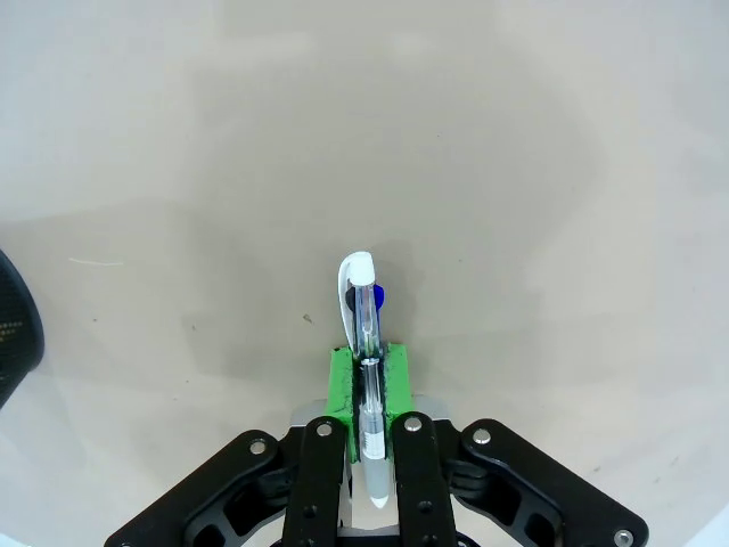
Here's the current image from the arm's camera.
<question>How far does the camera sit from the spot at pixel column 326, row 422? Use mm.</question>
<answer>around 105 mm</answer>
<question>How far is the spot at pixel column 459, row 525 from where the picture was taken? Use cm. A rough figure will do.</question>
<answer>around 22 cm</answer>
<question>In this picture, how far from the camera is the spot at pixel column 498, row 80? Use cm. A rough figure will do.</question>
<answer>around 11 cm</answer>
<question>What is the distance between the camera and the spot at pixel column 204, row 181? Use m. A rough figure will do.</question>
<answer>around 0.12 m</answer>
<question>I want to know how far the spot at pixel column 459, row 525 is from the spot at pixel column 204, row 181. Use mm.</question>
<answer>around 230 mm</answer>
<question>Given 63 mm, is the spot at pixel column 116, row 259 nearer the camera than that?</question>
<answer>no</answer>
